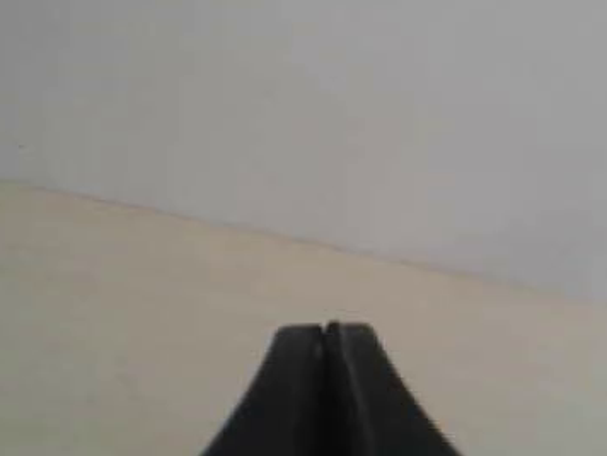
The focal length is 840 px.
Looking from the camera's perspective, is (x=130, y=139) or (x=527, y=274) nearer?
(x=130, y=139)

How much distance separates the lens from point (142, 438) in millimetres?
461

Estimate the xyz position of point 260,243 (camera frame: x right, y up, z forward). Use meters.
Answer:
(-0.037, -0.013, 0.726)

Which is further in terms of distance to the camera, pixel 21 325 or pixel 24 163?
pixel 24 163

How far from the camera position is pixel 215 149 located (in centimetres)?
70.4

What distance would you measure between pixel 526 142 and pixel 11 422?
492mm

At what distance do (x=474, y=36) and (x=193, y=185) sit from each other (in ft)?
0.879

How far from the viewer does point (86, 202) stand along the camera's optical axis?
69.8 cm

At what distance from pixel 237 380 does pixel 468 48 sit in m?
0.341

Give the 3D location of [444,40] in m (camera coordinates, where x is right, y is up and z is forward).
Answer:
(0.117, 0.156, 0.686)

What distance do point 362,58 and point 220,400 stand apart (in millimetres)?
312

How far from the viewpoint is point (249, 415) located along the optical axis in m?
0.091

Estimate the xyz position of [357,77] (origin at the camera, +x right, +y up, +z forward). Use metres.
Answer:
(0.045, 0.125, 0.691)

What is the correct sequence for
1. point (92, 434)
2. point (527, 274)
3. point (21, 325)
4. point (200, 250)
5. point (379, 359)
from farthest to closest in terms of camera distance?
1. point (527, 274)
2. point (200, 250)
3. point (21, 325)
4. point (92, 434)
5. point (379, 359)

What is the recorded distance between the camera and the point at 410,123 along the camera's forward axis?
28.27 inches

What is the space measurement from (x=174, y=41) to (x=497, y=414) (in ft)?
1.209

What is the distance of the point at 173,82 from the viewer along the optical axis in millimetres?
672

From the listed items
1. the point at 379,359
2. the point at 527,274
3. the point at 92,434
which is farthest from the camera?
the point at 527,274

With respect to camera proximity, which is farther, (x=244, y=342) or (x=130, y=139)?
(x=130, y=139)

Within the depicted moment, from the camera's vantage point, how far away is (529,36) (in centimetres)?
69.4

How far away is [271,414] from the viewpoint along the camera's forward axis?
0.300 ft

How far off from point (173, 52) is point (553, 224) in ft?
1.272

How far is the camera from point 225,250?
2.280 feet
